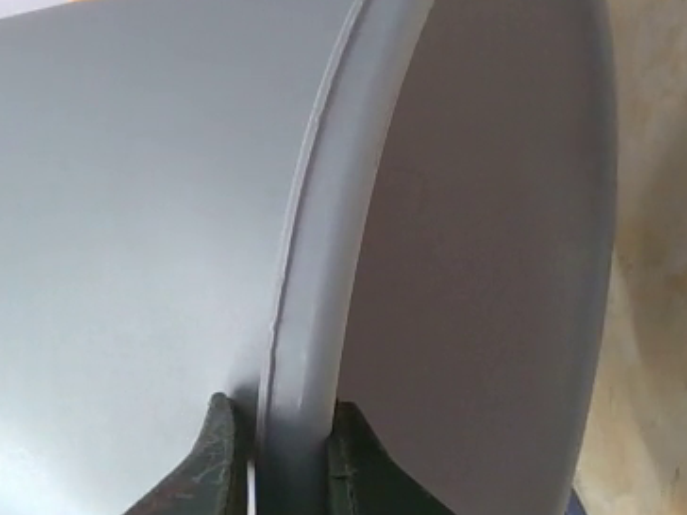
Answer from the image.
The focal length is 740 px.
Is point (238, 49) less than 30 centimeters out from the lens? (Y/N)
Y.
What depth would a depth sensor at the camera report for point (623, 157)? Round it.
~32 centimeters.
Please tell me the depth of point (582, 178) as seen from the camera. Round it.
~27 centimeters.
